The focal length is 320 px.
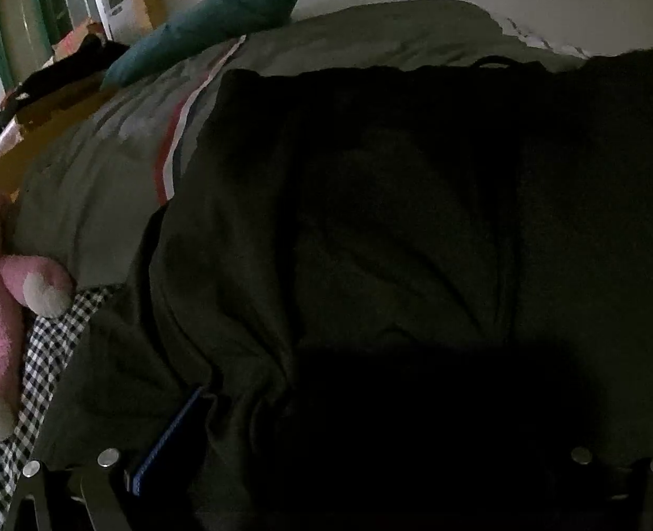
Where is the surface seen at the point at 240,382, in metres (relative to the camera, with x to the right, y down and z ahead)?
(-0.034, 0.044, 0.116)

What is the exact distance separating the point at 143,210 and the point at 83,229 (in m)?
0.10

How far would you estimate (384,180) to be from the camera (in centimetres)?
13.0

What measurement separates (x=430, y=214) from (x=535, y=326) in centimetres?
6.2

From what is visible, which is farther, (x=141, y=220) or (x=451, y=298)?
(x=141, y=220)

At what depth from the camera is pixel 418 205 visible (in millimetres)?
123

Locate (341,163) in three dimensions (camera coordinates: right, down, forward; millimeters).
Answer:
(6, -45, 137)

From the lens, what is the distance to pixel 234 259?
0.421ft

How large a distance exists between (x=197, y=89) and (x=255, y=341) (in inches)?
14.04

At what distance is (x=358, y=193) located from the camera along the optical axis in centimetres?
13.2

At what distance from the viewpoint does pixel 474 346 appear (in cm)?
11.0

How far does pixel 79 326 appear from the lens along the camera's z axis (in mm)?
244

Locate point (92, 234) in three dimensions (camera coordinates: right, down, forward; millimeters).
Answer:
(-261, -42, 292)

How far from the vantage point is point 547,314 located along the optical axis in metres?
0.10

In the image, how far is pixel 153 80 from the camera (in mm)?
427

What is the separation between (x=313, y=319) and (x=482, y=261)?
0.07 meters

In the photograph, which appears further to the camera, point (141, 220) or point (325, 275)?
point (141, 220)

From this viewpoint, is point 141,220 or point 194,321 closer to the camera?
point 194,321

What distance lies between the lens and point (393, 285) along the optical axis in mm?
117

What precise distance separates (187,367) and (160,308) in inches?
1.20

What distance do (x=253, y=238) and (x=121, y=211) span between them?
252 mm
